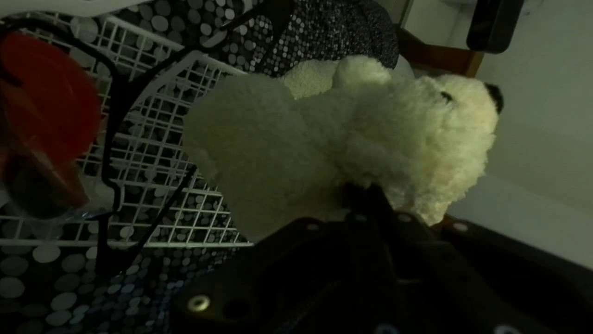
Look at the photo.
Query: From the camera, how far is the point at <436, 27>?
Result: 1341 mm
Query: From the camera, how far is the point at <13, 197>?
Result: 275 mm
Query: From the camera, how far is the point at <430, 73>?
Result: 1408 mm
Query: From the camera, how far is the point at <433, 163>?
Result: 147 mm
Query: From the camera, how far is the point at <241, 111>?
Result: 164 mm
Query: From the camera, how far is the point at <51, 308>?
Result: 707 mm
